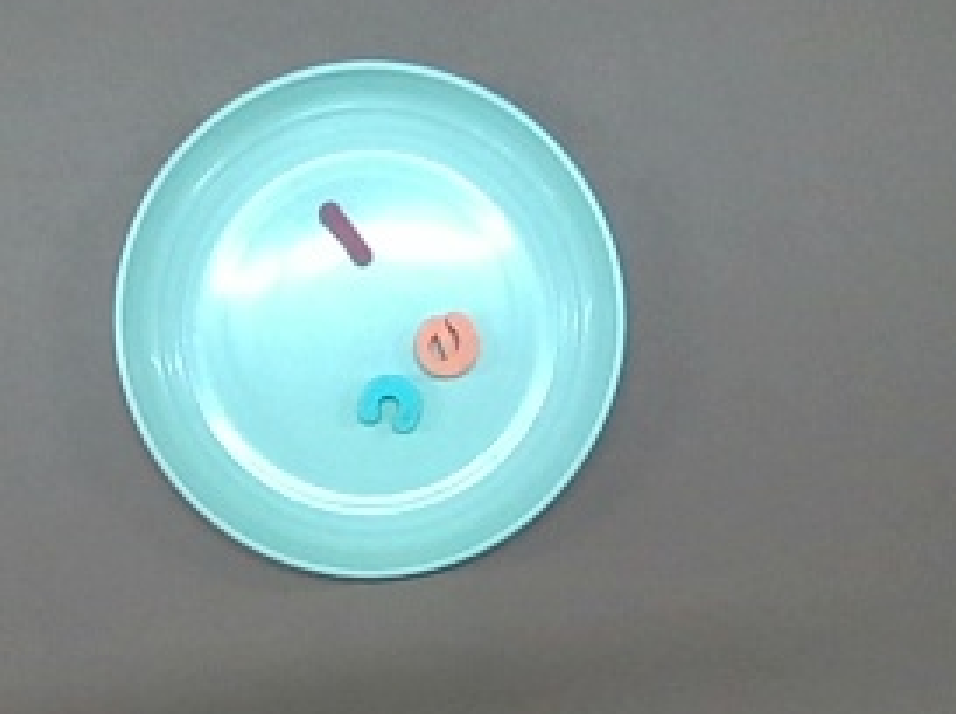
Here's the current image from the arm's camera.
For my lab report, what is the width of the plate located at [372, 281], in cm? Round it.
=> 20 centimeters
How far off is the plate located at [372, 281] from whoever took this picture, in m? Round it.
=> 0.54 meters
